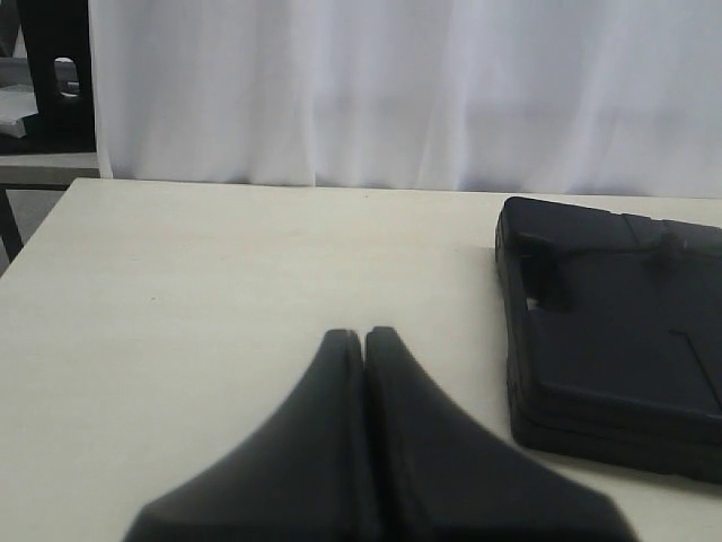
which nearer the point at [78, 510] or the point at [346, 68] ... the point at [78, 510]
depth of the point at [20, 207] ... 0.671 m
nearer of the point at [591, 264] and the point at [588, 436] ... the point at [588, 436]
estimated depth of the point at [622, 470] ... 0.351 m
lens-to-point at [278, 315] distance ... 0.454 m
